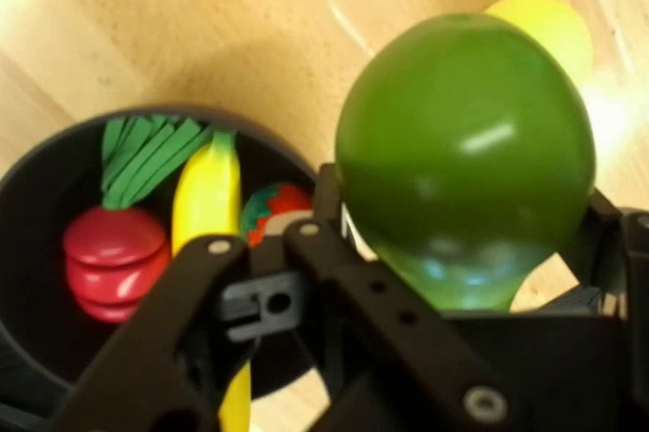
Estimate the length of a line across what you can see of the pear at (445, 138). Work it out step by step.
Actual span ~ 7.4 cm
Edges: (365, 68), (564, 243)
Span in the image = sqrt((564 - 365)**2 + (243 - 68)**2) = 265 px
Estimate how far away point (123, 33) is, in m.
0.256
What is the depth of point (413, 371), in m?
0.073
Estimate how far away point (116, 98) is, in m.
0.268
